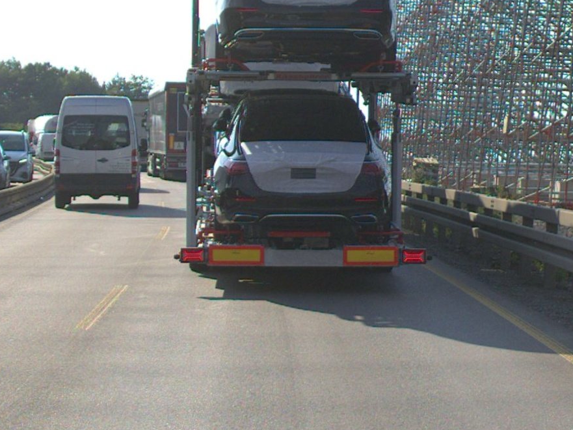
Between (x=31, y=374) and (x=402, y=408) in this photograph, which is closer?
(x=402, y=408)

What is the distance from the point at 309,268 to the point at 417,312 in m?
2.09

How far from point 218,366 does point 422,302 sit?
21.9ft

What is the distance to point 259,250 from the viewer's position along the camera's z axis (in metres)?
22.4

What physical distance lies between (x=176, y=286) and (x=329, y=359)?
814 cm

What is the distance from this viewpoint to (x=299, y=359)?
1597 cm

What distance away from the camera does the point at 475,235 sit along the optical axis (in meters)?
34.1

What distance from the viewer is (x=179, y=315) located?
2006cm

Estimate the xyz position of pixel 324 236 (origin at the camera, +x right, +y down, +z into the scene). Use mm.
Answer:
(407, 230, 24086)

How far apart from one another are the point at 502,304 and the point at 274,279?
2.45 metres

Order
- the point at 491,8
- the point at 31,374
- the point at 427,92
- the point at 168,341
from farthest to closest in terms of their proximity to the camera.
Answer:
the point at 491,8 > the point at 427,92 > the point at 168,341 > the point at 31,374

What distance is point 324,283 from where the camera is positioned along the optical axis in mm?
24508

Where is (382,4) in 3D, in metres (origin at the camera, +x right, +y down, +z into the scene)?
(0.95, -2.08, 22.06)

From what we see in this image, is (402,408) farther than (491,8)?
No

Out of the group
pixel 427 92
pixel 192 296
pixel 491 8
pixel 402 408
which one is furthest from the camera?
pixel 491 8

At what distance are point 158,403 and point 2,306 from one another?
7625mm

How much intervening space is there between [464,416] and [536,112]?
5070 centimetres

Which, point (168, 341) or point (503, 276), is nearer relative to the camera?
point (168, 341)

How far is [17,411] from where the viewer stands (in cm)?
1283

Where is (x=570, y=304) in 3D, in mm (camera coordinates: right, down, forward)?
(2762, 866, 21688)

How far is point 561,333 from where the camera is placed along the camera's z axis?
18220 millimetres

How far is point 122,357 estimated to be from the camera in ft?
52.4

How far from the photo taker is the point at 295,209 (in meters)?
22.3
